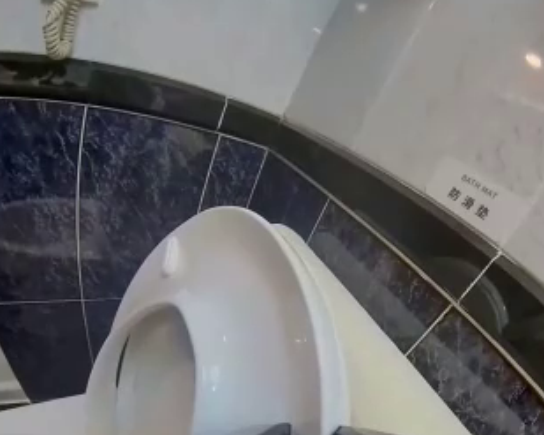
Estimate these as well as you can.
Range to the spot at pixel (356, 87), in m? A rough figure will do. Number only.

0.39

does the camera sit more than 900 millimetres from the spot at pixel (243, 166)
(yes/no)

No

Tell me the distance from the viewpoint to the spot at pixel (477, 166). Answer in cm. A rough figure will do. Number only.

22

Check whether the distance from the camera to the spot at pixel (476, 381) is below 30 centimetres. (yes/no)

Yes

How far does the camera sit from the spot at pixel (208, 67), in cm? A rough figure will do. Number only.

45

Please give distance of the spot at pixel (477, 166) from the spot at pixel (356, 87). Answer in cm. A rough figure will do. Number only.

23

